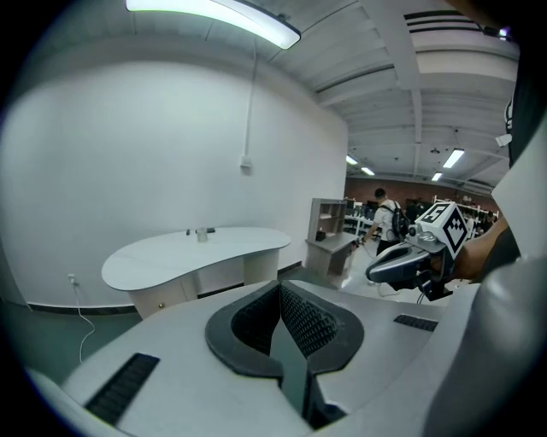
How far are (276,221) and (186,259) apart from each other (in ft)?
3.374

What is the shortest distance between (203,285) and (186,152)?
118.9cm

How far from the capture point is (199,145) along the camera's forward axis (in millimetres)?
843

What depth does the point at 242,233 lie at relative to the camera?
101.6 cm

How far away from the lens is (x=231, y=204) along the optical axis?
1.117 meters

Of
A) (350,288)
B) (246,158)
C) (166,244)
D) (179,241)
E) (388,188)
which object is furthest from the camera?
(388,188)

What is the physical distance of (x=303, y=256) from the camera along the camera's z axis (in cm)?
195.2

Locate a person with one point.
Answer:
(390,220)

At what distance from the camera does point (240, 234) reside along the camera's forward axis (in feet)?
3.245

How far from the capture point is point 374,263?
199 mm

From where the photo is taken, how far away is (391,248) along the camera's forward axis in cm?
21.5

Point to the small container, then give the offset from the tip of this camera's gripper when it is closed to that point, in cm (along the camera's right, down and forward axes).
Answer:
(202, 235), offset (-47.5, 5.5, 66.1)

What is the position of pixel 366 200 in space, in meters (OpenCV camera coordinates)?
(3.660, -0.740, 4.533)

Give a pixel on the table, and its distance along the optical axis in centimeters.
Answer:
[171, 259], 53.3 centimeters

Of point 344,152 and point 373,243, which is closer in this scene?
point 344,152

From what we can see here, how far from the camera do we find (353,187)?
4.829 metres

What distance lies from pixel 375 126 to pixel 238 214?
9.679 ft

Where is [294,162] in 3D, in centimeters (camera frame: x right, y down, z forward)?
(22.4, -64.9, 141.3)

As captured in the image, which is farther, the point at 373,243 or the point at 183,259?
the point at 373,243

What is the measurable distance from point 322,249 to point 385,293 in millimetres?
1399
